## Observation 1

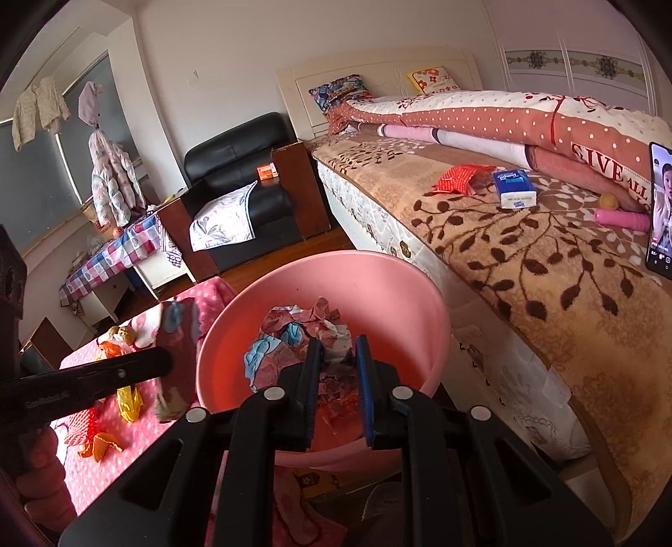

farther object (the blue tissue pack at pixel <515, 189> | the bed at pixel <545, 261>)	The blue tissue pack
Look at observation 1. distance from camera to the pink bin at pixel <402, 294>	10.2 inches
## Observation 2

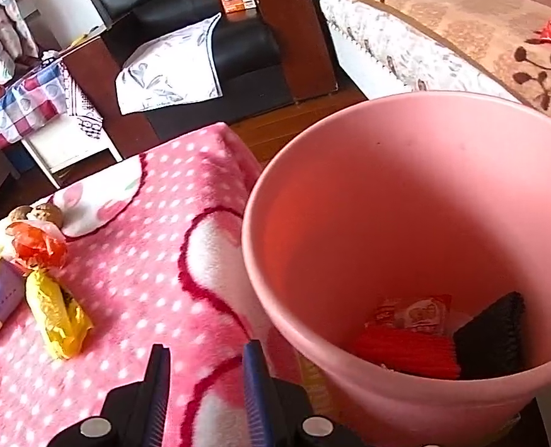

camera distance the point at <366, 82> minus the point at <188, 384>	35.5 inches
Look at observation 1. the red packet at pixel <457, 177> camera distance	13.5 inches
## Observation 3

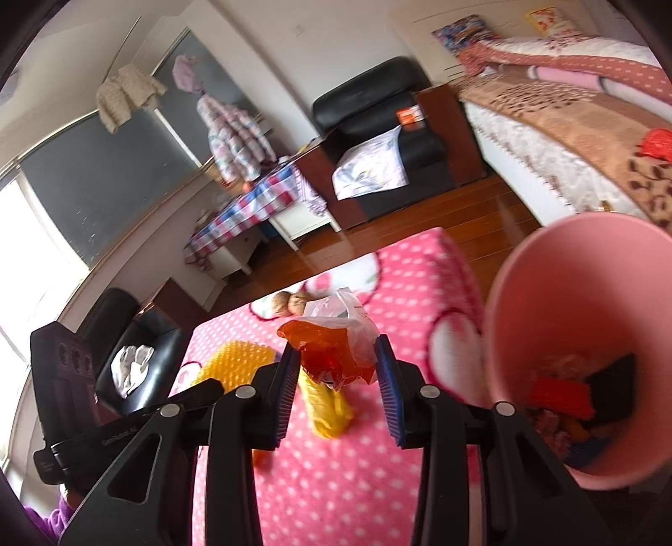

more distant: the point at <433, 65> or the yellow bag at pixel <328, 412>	The point at <433, 65>
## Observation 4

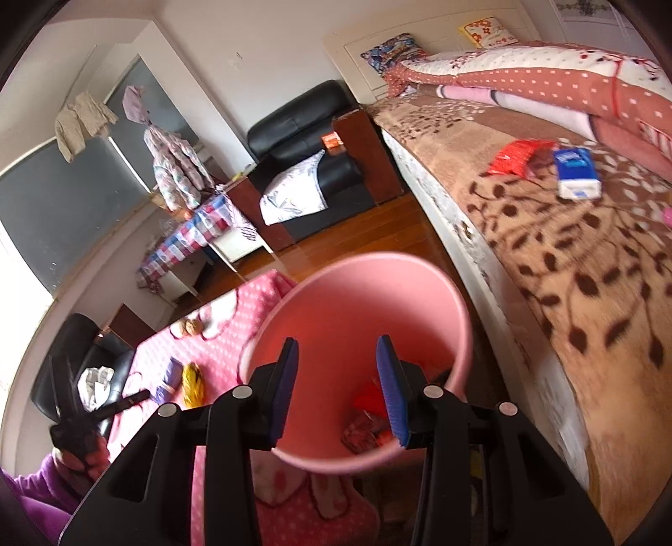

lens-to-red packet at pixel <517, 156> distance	9.6 inches
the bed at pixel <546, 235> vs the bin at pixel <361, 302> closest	The bed
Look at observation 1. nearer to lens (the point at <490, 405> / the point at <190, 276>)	The point at <490, 405>
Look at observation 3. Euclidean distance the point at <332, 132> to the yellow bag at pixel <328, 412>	61.8 inches
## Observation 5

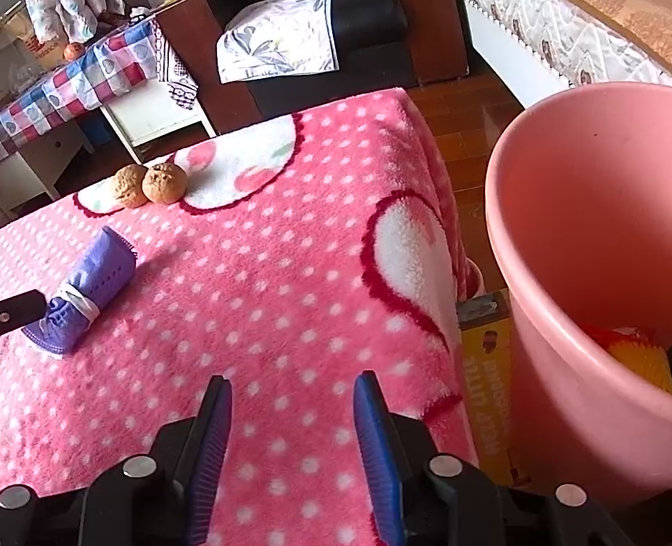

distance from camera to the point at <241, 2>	52.2 inches
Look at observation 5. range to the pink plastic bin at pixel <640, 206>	9.9 inches
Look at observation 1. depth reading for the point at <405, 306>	10.3 inches
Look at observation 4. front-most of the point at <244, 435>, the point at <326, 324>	The point at <244, 435>
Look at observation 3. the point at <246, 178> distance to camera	65.2 inches
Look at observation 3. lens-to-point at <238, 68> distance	54.8 inches
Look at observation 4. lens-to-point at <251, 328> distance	13.8 inches
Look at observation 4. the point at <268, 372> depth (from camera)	3.6 inches
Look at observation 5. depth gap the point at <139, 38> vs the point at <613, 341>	34.5 inches
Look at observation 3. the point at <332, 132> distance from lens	55.4 inches
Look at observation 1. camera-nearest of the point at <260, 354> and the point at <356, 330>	The point at <260, 354>
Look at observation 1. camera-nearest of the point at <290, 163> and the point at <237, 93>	The point at <290, 163>
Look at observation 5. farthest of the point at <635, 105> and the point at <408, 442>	The point at <635, 105>
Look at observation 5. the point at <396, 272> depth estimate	7.7 inches
